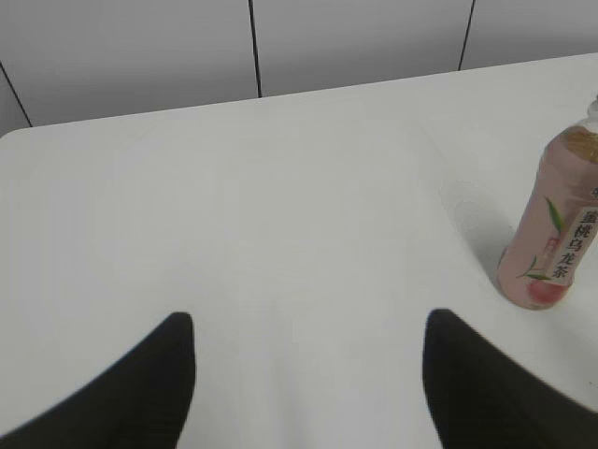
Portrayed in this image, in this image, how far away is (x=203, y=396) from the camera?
314 mm

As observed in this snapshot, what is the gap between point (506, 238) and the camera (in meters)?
0.41

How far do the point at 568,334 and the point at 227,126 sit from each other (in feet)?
1.31

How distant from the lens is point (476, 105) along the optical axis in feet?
1.86

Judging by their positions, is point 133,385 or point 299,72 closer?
point 133,385

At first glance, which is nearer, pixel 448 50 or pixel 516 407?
pixel 516 407

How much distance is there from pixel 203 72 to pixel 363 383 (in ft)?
1.57

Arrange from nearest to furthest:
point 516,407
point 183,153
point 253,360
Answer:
point 516,407, point 253,360, point 183,153

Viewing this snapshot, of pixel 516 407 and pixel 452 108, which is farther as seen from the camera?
pixel 452 108

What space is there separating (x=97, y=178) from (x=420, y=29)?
0.48 m

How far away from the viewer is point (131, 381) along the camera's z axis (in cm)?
8.2

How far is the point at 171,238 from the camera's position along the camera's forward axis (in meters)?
0.42

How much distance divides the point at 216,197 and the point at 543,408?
407mm

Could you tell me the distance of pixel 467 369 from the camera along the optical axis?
0.09 metres

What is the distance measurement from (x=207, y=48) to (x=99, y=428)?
0.61 meters

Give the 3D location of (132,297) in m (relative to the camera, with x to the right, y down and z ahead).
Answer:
(-0.136, 0.070, 0.373)

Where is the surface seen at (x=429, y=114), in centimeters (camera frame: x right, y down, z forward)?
(15.6, -11.6, 55.6)

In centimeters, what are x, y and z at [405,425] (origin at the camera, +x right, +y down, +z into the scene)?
(6.8, 13.7, 29.7)

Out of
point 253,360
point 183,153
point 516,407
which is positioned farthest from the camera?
point 183,153

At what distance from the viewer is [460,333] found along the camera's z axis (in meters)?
0.10

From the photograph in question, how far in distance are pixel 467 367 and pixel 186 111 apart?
0.54m

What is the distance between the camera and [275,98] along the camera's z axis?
0.59m

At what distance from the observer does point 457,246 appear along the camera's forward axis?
40.3 cm
